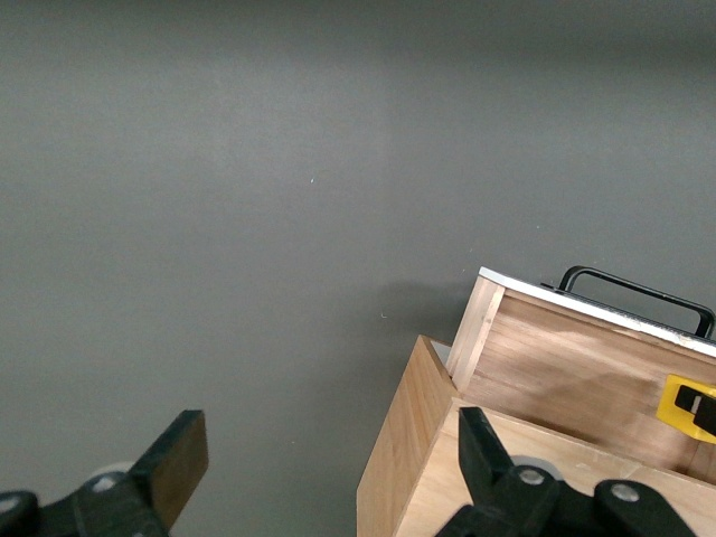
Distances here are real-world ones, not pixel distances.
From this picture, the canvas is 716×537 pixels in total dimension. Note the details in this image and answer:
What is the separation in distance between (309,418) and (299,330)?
0.437 feet

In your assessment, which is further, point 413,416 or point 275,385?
point 275,385

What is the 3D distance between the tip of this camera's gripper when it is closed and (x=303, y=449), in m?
0.512

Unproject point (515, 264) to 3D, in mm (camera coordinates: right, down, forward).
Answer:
(209, -12, 589)

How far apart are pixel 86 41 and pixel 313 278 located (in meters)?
0.407

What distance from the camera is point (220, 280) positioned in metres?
0.587

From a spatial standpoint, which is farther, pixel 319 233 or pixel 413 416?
pixel 319 233

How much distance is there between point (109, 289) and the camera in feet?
1.926

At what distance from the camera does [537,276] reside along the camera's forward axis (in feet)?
1.942

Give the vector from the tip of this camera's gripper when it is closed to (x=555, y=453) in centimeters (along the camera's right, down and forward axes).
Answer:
(19.2, 10.6, 23.8)

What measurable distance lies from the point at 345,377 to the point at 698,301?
508 millimetres

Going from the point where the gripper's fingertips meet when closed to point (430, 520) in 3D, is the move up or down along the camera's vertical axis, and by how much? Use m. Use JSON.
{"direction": "down", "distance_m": 0.176}

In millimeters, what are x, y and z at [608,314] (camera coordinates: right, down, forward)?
(238, 40, 415)

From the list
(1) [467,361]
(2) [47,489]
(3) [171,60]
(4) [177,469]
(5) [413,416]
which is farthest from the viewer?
(2) [47,489]

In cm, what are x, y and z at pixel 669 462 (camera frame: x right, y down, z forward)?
(37.1, 22.8, 51.8)

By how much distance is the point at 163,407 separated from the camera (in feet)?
2.028

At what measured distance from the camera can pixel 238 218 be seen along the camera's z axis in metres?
0.573

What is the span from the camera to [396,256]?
0.585 metres

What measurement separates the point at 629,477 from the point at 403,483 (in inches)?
8.49

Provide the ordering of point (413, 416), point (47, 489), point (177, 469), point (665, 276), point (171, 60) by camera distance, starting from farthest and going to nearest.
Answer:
point (47, 489) → point (665, 276) → point (171, 60) → point (413, 416) → point (177, 469)

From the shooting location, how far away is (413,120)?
1.818 ft

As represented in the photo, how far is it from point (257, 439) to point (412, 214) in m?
0.390

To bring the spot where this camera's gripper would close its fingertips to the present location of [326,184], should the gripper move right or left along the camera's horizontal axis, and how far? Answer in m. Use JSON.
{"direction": "left", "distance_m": 0.036}

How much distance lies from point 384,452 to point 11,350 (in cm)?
53.5

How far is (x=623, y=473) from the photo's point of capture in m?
0.406

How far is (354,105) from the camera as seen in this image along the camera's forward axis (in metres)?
0.550
